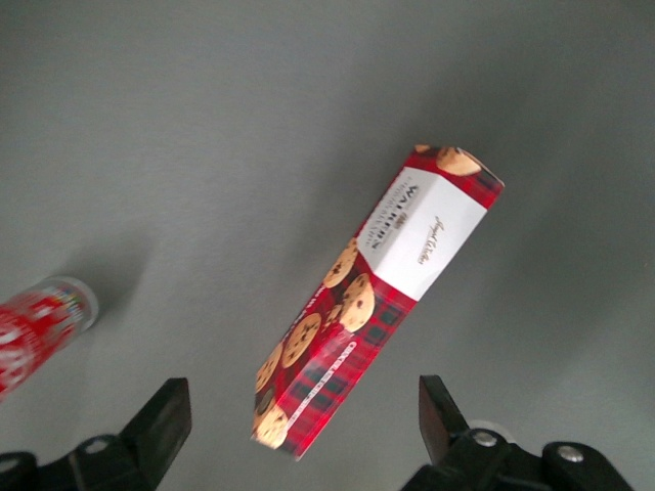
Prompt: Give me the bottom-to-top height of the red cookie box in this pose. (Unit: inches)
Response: 3.5 inches

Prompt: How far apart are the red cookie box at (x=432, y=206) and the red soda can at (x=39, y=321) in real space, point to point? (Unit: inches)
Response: 10.3 inches

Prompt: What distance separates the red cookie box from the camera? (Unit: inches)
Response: 9.3 inches

